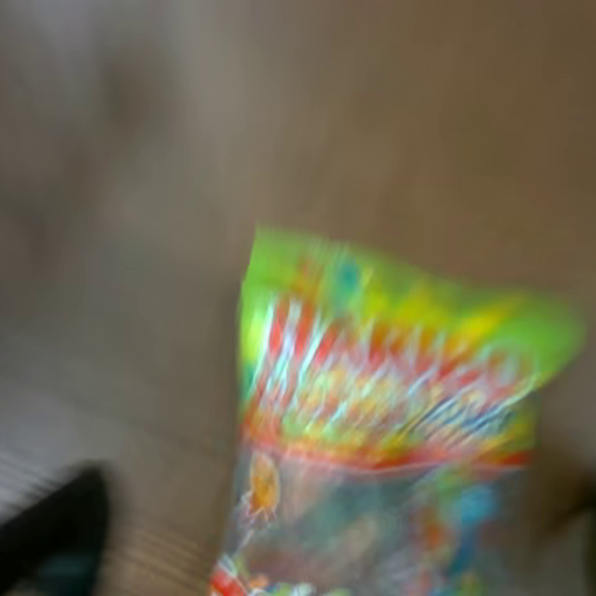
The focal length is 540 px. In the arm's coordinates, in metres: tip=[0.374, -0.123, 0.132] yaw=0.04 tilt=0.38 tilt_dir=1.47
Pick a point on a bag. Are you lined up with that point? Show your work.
Bag: at (394, 358)
Spot straight below the gripper: (338, 357)
Error right in the image ~ 0.023 m
Error up in the image ~ -0.001 m
Image right, in the arm's axes = (cos(yaw), sin(yaw)) = (cos(0.04), sin(0.04)) = (0.999, 0.040)
Image up, in the arm's axes = (-sin(yaw), cos(yaw)) = (-0.040, 0.999)
Move = error right * image right + error up * image up = 0.023 * (0.999, 0.040) + (-0.001) * (-0.040, 0.999) = (0.023, 0.000) m
Target = tip + move = (0.374, -0.123) + (0.023, 0.000) = (0.397, -0.123) m
Distance to move = sqrt(0.023**2 + 0.000**2) = 0.023 m
Lined up (within 0.02 m)? 0.023 >= 0.02, so no
